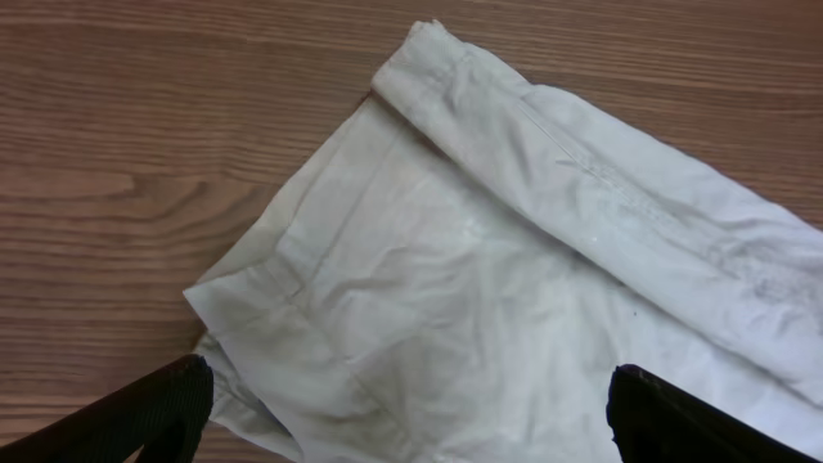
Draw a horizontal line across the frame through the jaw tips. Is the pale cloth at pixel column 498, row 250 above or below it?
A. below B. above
B

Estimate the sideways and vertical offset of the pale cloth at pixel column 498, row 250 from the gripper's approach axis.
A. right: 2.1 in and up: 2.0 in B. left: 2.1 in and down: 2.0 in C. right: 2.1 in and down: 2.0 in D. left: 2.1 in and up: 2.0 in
C

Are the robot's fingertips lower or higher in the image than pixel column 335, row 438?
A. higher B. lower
A

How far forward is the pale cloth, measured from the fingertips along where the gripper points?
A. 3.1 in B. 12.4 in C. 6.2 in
C

